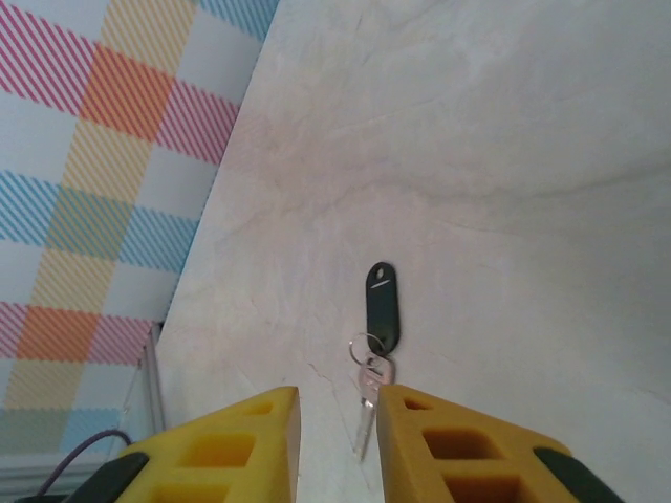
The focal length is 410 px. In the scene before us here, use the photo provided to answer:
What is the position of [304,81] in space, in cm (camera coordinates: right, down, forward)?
(-2.3, -15.1, 36.0)

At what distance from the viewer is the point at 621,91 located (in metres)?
0.139

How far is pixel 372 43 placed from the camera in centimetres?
28.0

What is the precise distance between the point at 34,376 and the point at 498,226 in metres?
0.666

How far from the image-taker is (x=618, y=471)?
4.58 inches

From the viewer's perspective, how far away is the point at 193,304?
0.479 m

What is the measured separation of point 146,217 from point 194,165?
9.7cm

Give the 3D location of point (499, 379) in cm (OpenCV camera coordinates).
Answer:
(6.3, 4.7, 15.2)

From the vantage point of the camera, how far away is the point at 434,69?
0.221m

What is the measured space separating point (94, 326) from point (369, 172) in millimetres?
521

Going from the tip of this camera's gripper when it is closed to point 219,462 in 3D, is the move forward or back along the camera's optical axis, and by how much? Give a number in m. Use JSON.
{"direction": "back", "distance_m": 0.019}

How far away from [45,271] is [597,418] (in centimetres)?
60.9

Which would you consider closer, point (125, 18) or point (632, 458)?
point (632, 458)

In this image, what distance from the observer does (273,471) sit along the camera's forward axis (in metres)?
0.061

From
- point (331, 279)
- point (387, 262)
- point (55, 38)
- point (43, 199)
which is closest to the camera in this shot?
point (387, 262)

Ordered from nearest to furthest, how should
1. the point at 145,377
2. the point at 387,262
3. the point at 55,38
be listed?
the point at 387,262, the point at 55,38, the point at 145,377

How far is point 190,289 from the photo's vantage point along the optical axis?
0.504m

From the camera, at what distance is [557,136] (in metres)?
0.154

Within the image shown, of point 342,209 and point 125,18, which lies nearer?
point 342,209

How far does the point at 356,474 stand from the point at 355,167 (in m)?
0.175

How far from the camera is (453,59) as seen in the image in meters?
0.211

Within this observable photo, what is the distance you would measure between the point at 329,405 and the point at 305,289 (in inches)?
3.15

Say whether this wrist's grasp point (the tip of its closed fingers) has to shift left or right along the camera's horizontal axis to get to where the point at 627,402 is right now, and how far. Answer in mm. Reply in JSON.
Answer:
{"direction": "right", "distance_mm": 84}

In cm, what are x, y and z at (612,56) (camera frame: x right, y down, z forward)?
(9.9, -6.9, 14.4)

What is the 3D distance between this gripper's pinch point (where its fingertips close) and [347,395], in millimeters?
134

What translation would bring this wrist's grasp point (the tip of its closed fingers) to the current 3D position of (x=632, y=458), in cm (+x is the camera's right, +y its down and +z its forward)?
(8.3, 2.2, 2.2)

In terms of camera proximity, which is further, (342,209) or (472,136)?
(342,209)
